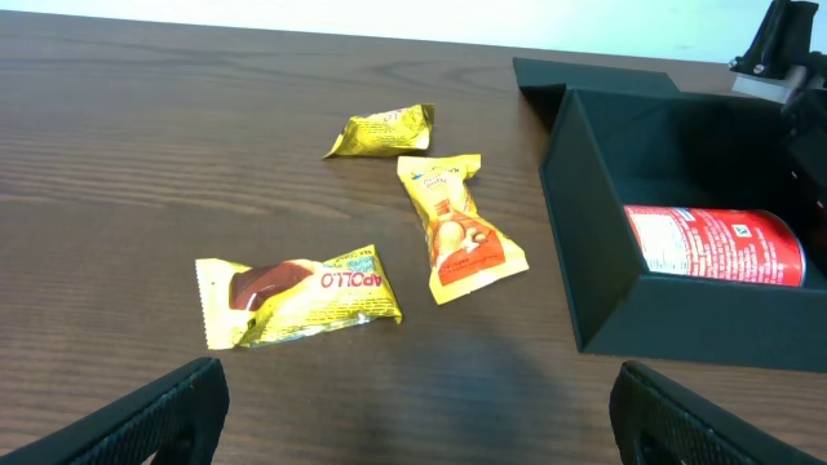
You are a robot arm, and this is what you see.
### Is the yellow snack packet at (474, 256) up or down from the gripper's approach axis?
down

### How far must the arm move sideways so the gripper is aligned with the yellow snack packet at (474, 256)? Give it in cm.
4 centimetres right

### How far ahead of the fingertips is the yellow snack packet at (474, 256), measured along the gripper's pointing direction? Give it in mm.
169 millimetres

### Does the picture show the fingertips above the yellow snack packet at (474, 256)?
no

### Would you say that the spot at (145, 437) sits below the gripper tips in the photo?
yes

